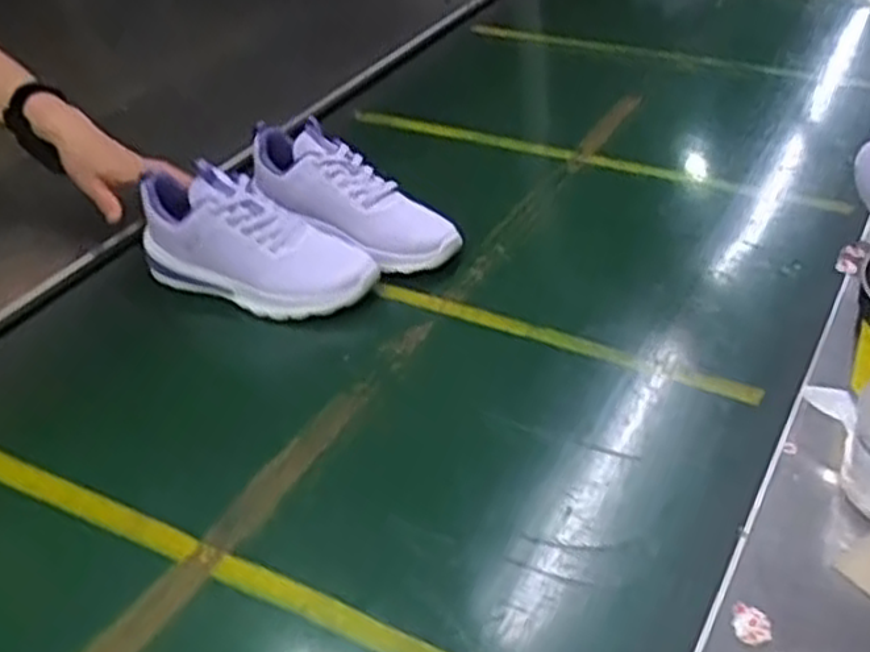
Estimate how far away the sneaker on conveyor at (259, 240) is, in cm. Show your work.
Edges: (138, 190), (379, 278)
Physical size ≈ 26.7 cm
Size in pixels = √((379 - 138)² + (278 - 190)²) = 257 px
Focal length ≈ 920 px
Distance = focal length · physical size / size in pixels = 920 · 26.7 / 257 = 95.6 cm
